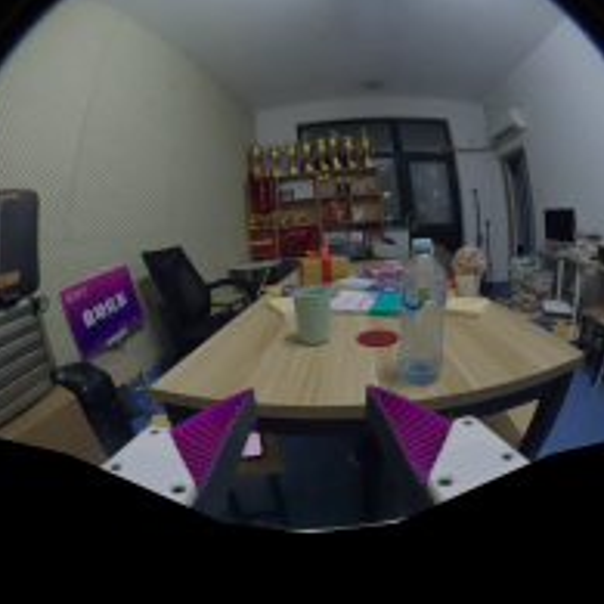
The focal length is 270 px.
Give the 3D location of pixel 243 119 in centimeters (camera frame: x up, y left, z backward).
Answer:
(260.7, 87.8, -317.7)

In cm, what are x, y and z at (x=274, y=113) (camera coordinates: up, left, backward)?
(290.5, 46.2, -342.6)

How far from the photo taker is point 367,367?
469 mm

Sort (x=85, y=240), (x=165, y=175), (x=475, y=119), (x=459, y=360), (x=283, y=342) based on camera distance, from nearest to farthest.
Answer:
(x=459, y=360), (x=283, y=342), (x=85, y=240), (x=165, y=175), (x=475, y=119)

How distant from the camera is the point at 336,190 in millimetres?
3477

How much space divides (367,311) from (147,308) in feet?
5.60

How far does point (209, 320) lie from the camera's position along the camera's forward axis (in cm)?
177.3

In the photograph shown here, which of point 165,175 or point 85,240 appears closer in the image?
point 85,240

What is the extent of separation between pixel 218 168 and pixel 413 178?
2.71 m

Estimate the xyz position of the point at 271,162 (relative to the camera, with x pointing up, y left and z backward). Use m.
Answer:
(1.993, 0.462, -3.511)

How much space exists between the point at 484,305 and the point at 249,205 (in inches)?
139.19

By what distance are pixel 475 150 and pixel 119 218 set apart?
15.083ft

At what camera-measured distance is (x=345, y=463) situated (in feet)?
3.67

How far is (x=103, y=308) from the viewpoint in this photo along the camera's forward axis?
1.31 m

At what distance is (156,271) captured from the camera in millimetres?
1526

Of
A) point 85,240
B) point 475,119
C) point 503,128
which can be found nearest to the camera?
point 85,240

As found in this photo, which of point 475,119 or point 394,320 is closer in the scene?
point 394,320

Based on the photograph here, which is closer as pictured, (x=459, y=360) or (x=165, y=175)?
(x=459, y=360)

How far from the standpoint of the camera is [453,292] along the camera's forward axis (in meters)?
0.82

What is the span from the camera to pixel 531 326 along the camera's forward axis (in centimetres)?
48.0

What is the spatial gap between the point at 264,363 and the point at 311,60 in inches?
127.70

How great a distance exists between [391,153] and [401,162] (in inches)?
7.69

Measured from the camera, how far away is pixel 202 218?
253.1 centimetres
